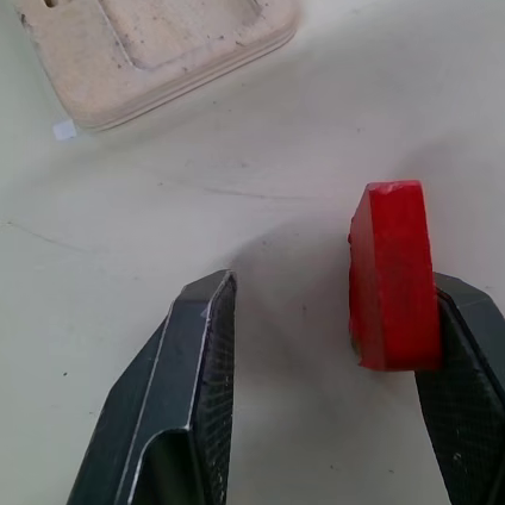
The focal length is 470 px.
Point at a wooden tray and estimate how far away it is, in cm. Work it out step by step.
Position in the image: (128, 37)
Edge pixels: (36, 47), (275, 47)
Size in the image = 275 - 36 = 239 px
Actual size ≈ 5.7 cm
Depth = focal length × actual size / size in the image = 470 × 5.7 / 239 = 11.2 cm
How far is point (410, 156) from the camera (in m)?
0.11
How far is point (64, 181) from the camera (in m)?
0.11
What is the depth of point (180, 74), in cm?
11.0
